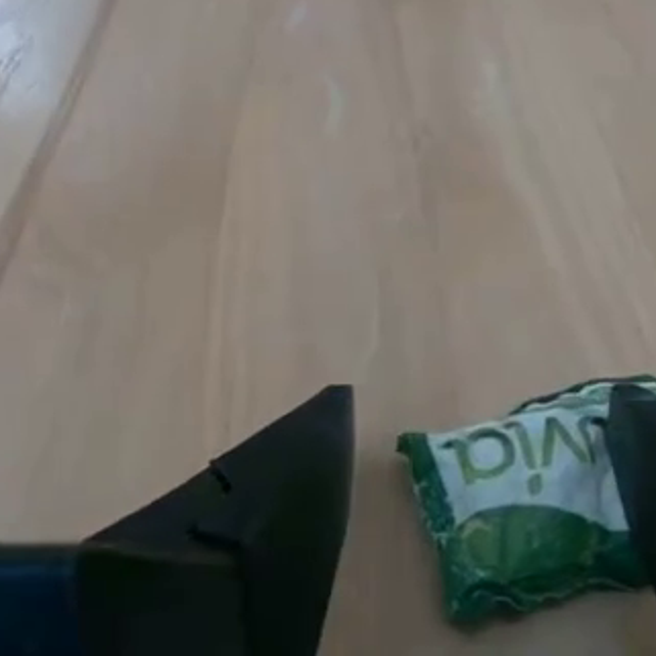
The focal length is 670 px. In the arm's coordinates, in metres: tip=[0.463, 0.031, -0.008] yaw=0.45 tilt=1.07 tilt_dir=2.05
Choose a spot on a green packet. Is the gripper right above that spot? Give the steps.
Green packet: at (536, 499)
Where the gripper would land: (478, 410)
Error right in the picture: about 0.006 m
Error up in the picture: about -0.016 m
Picture right, in the arm's axes = (cos(yaw), sin(yaw)) = (cos(0.45), sin(0.45)) = (0.900, 0.435)
Picture up, in the arm's axes = (-sin(yaw), cos(yaw)) = (-0.435, 0.900)
Move = error right * picture right + error up * picture up = 0.006 * (0.900, 0.435) + (-0.016) * (-0.435, 0.900) = (0.012, -0.012) m
Target = tip + move = (0.463, 0.031) + (0.012, -0.012) = (0.475, 0.019) m
Distance to move = sqrt(0.012^2 + (-0.012)^2) = 0.017 m
Lined up (within 0.02 m)? 0.017 < 0.02, so yes
